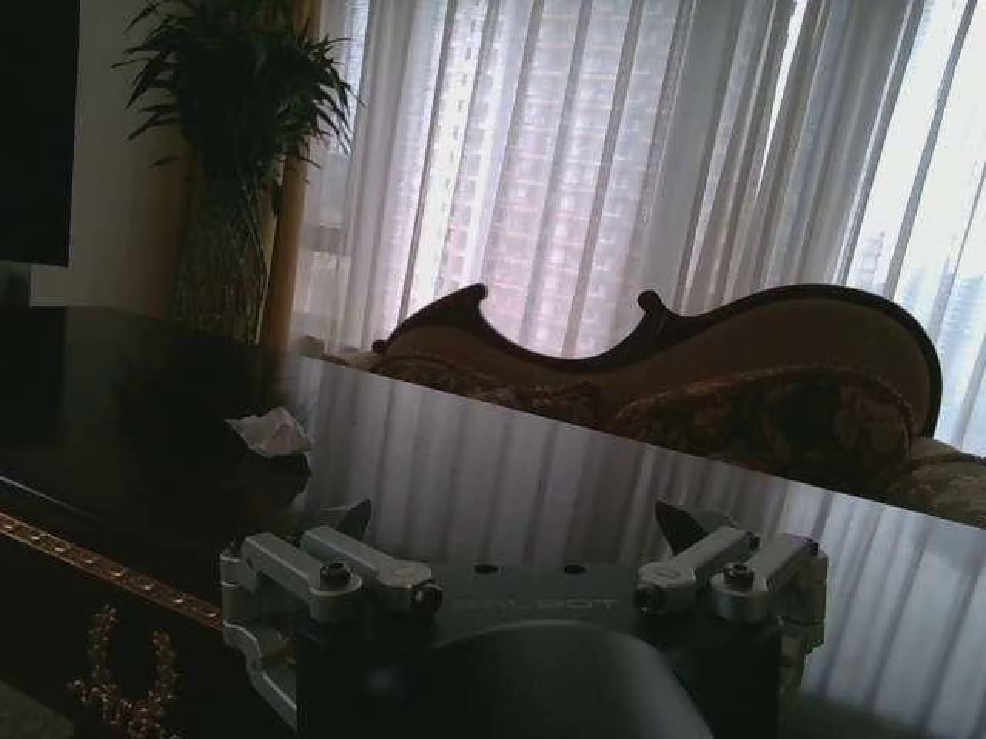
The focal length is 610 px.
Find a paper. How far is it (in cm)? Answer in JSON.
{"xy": [271, 434], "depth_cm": 41.6}
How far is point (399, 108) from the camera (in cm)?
264.9
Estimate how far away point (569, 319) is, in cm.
251.2
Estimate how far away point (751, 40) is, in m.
2.201
